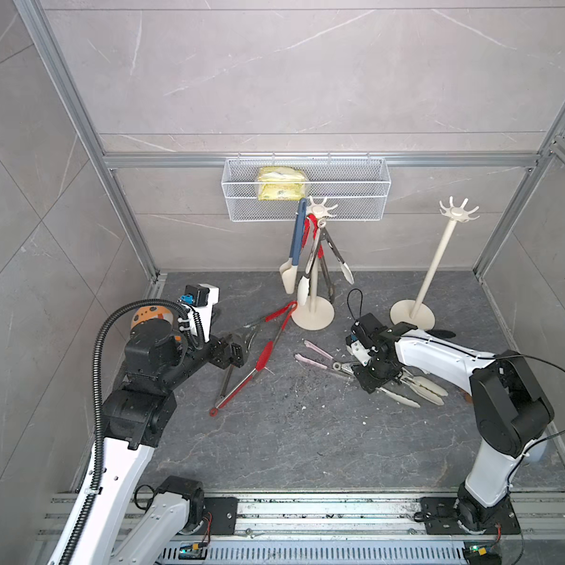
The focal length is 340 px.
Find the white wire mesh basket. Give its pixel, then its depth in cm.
(272, 189), 87.3 cm
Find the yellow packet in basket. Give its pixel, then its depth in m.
(270, 173), 0.856 m
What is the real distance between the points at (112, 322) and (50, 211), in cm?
48.7
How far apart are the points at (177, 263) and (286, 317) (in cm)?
47.6
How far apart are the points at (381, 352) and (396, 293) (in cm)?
52.8
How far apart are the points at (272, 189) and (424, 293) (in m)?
0.525
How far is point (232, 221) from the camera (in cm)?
96.7
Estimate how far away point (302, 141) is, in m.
0.902
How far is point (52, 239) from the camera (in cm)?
77.8
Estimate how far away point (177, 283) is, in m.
1.208
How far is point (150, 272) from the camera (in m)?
1.247
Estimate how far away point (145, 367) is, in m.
0.467
